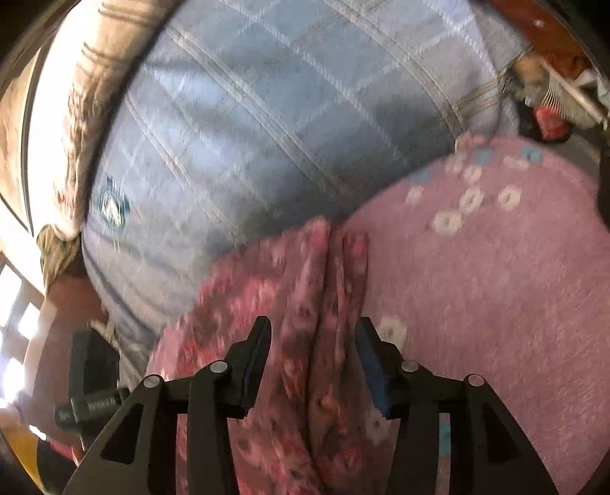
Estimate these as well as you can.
Distance, the blanket located at (496, 286) to pixel (257, 159)?
Options: 42.3 cm | 25.8 cm
Answer:
25.8 cm
Nearer to camera: the blue plaid bedcover located at (267, 114), or the blanket located at (496, 286)?
Options: the blanket | the blue plaid bedcover
Answer:
the blanket
Need to know how much deeper pixel (257, 159) is than pixel (380, 445).
Options: 8.8 cm | 16.3 cm | 30.1 cm
Answer:
16.3 cm
Guess how far pixel (370, 350) is from the lens.
Options: 17.8 cm | 9.1 cm
Answer:
9.1 cm
How far from the camera would you say pixel (232, 239) is?
Options: 32.6 cm | 15.3 cm
Answer:
32.6 cm
Estimate the camera's range to pixel (165, 288).
Options: 143.9 cm | 44.5 cm | 80.0 cm | 24.8 cm
Answer:
44.5 cm
